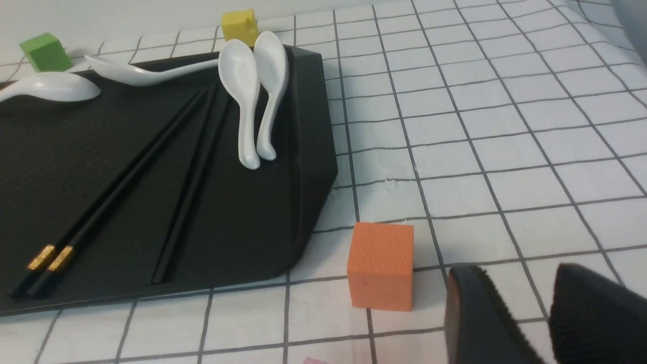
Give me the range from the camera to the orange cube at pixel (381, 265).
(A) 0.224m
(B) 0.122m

A

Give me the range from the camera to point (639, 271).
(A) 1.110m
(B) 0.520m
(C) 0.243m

C

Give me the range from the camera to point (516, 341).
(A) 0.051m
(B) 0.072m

B

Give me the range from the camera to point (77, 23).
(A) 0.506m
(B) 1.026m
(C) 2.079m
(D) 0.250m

A

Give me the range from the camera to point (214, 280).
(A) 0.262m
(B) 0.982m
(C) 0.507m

A

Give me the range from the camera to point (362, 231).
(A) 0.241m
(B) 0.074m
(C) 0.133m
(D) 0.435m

A

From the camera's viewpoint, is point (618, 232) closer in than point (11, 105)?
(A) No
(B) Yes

B

